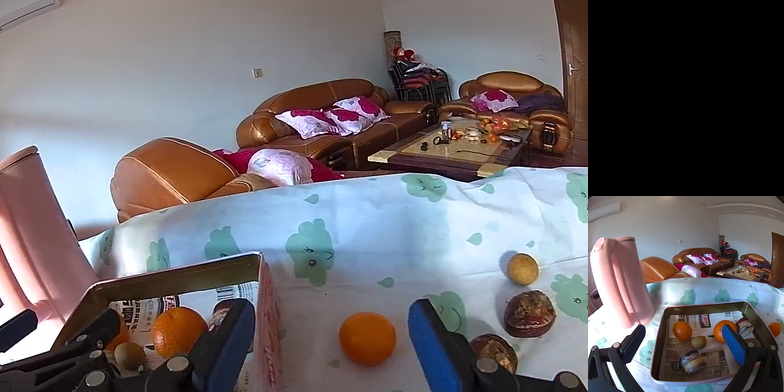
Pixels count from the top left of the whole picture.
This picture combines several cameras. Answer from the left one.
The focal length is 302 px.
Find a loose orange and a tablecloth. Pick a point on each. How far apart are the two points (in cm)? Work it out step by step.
Loose orange: at (367, 339), depth ≈ 17.8 cm
Tablecloth: at (425, 222), depth ≈ 25.7 cm
Offset across the image ≈ 9.5 cm
Depth offset = 25.7 - 17.8 = 7.9 cm
Straight-line distance = √(offset across the image² + depth offset²) = √(9.5² + 7.9²) = 12.4 cm
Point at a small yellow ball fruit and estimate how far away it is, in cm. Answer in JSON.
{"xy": [522, 268], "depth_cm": 21.0}
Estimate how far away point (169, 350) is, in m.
0.188
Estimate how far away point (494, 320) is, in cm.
19.3
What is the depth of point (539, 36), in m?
2.633
